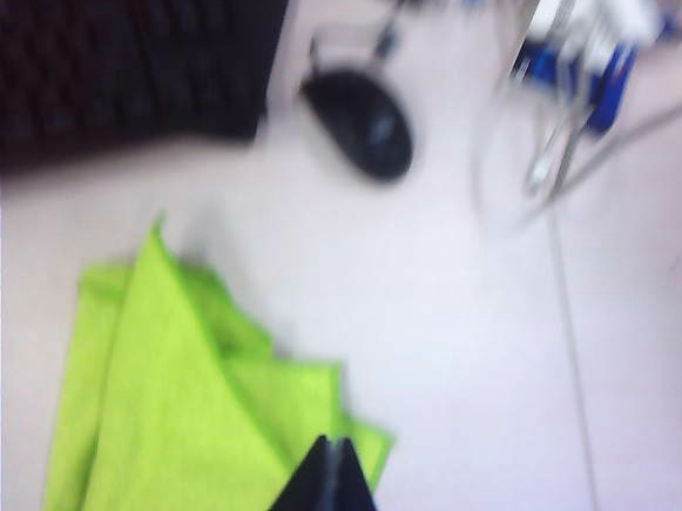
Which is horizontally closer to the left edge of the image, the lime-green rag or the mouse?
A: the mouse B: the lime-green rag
B

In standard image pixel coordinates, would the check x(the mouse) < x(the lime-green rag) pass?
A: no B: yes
A

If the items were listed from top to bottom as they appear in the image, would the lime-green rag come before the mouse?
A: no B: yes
A

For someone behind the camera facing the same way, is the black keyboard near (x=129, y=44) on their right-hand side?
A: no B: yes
A

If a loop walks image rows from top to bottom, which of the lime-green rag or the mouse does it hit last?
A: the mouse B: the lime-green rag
B

